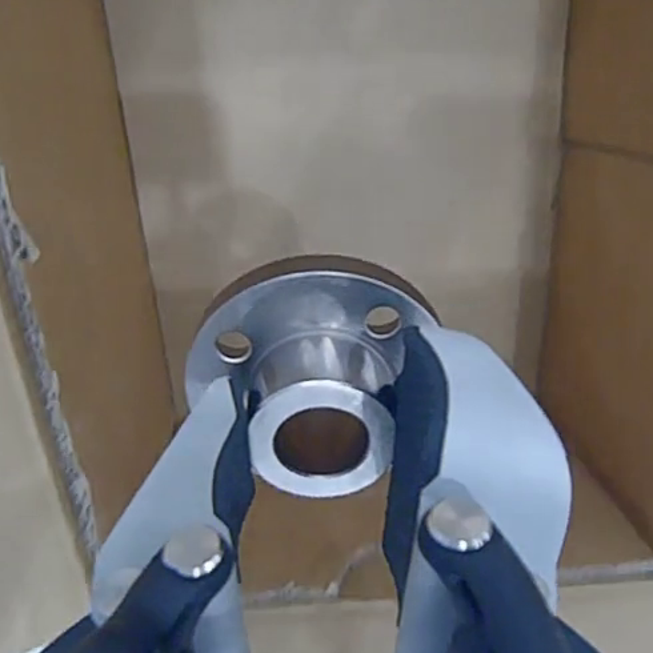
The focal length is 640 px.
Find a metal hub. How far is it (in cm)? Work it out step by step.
Position in the image: (312, 332)
Edge pixels: (265, 480), (339, 257)
Span in the image = √((339 − 265)² + (480 − 257)²) = 235 px
Actual span ≈ 4.8 cm
Depth = focal length × actual span / span in the image = 640 × 4.8 / 235 = 13.1 cm
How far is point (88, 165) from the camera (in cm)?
24.3
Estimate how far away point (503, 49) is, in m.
0.297
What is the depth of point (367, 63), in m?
0.297
